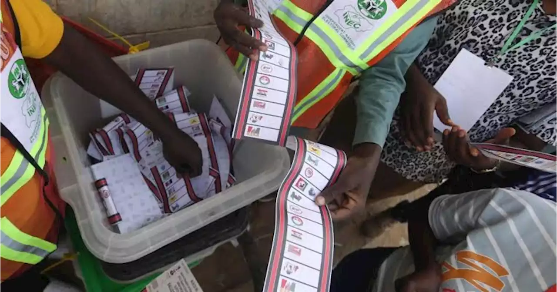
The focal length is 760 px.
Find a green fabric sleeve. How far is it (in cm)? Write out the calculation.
Pixel: (386, 86)
Opposite edges: (355, 144), (433, 17)
Apparent span = √((433 - 355)² + (144 - 17)²) = 149 px
Real span ≈ 32.3 cm
Depth = focal length × real span / apparent span = 760 × 32.3 / 149 = 164.8 cm
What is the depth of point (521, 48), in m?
1.640
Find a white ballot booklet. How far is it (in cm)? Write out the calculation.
Pixel: (469, 88)
Opposite edges: (441, 131), (484, 61)
Apparent span = √((484 - 441)² + (131 - 61)²) = 82 px
Real span ≈ 18.8 cm
Depth = focal length × real span / apparent span = 760 × 18.8 / 82 = 174.2 cm
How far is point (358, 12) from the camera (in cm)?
157.3
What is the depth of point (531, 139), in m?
1.762
